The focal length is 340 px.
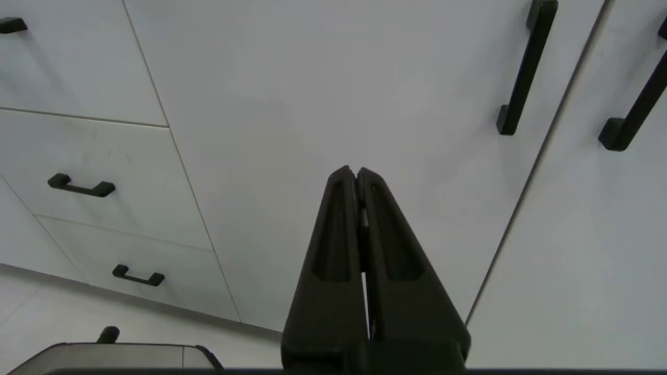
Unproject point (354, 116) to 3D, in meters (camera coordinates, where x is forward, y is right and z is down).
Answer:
(0.320, 0.017, -0.068)

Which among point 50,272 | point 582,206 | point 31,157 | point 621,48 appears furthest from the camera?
point 50,272

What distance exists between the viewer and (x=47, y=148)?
466 millimetres

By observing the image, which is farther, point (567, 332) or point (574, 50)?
point (567, 332)

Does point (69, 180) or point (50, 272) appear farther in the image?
point (50, 272)

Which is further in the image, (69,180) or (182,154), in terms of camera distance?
(69,180)

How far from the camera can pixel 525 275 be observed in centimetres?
39.8

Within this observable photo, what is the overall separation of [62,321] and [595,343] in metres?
1.001

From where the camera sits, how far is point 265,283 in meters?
0.535

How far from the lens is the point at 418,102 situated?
0.297m

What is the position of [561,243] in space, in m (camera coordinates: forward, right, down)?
(0.358, 0.233, 0.057)

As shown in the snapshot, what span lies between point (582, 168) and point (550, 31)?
0.419 ft

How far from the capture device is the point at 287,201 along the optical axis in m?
0.411

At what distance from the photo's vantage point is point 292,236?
1.473 feet

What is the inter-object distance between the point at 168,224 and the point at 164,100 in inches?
8.39

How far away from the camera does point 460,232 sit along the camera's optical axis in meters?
0.380

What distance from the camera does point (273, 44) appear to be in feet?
0.969

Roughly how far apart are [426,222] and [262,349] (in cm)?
48.5

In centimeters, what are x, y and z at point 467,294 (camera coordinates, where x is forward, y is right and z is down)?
(44.3, 16.8, 13.6)

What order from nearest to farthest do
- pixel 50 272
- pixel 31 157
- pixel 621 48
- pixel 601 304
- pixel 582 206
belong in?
1. pixel 621 48
2. pixel 582 206
3. pixel 601 304
4. pixel 31 157
5. pixel 50 272

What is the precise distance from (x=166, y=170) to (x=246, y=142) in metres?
0.136

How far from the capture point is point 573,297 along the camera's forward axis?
0.404m

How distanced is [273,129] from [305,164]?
0.164 ft
